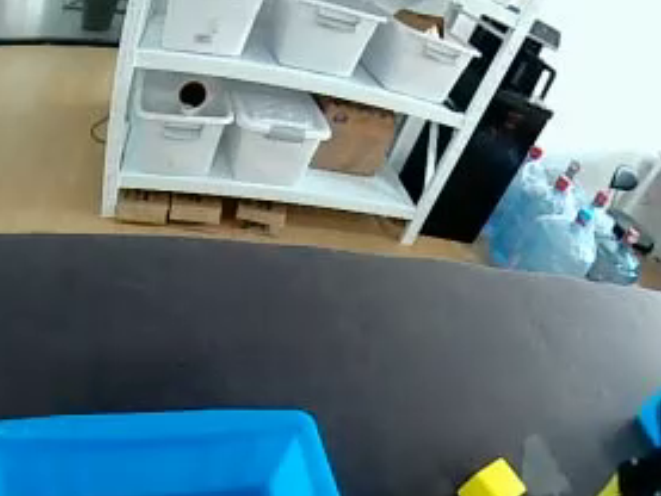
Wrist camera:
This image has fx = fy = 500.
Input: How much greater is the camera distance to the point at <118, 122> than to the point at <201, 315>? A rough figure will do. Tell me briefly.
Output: Looks like 1.0 m.
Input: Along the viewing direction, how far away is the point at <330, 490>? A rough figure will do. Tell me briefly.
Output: Around 0.2 m.
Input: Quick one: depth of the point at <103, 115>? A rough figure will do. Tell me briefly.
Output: Roughly 2.0 m from the viewpoint.
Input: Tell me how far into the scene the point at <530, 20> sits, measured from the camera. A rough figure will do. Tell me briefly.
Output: Close to 1.4 m.
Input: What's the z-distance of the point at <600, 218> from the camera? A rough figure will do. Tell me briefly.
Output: Approximately 1.9 m.
